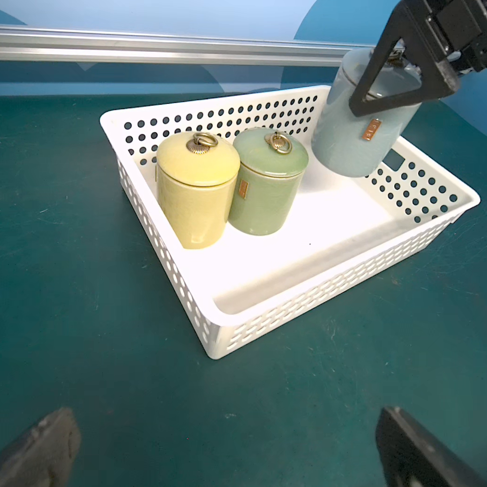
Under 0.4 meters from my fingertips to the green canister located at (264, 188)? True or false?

true

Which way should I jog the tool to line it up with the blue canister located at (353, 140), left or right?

right

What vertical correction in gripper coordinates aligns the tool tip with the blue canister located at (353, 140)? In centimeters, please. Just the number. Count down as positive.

-2.8

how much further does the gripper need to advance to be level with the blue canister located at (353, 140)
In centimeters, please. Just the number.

23.8

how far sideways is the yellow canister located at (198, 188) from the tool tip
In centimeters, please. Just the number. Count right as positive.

-2.6

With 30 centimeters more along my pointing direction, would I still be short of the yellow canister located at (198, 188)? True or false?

false

